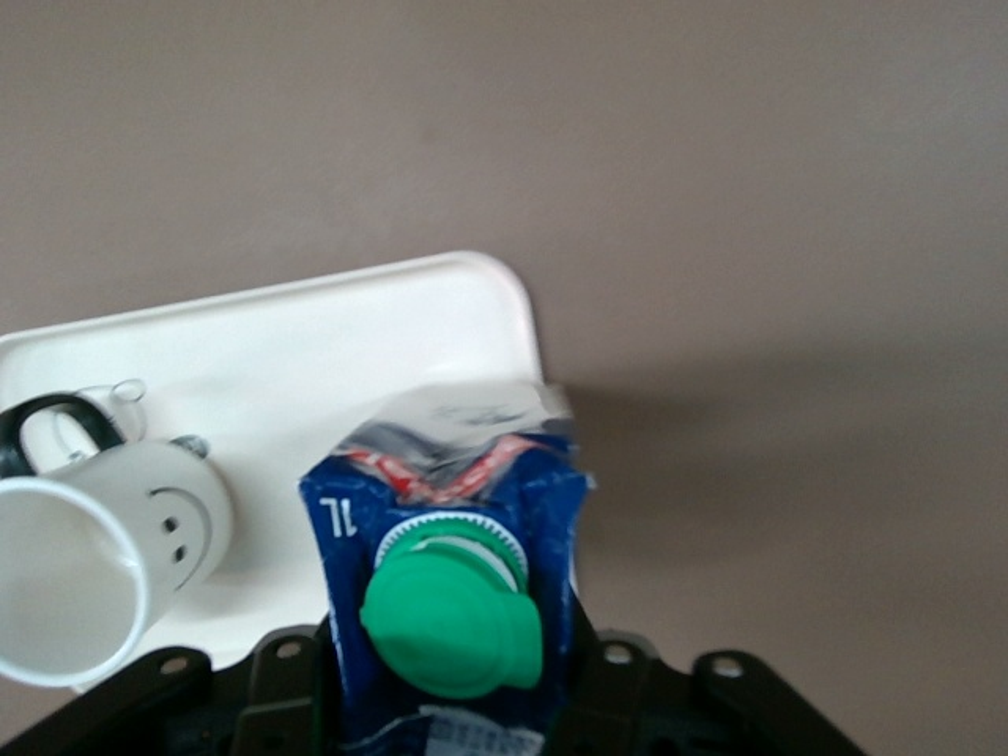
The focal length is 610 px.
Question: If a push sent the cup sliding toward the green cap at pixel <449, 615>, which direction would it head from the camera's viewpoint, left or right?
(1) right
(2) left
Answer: 1

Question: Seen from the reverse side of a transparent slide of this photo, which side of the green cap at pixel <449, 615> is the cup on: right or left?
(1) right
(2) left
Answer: 1

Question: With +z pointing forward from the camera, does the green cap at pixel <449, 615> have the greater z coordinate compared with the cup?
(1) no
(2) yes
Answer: 1

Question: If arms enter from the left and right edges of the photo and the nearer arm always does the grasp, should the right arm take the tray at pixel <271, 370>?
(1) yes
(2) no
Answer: 2

